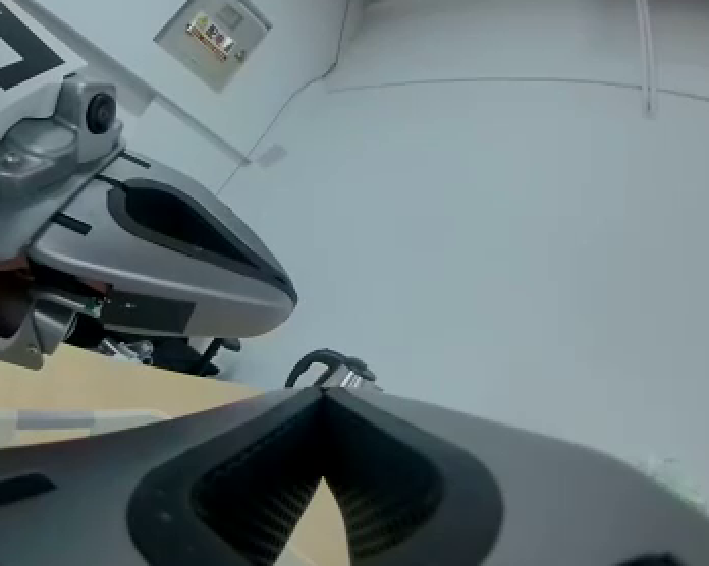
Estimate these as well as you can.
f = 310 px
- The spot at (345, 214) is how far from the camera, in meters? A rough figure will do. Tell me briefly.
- Around 1.3 m.
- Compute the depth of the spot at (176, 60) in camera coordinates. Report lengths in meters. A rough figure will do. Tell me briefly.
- 1.2 m.
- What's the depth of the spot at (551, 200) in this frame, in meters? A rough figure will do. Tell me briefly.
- Roughly 0.9 m from the viewpoint.
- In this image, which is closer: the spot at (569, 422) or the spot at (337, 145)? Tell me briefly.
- The spot at (569, 422) is closer.
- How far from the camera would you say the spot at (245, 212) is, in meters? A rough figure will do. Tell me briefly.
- About 1.8 m from the camera.
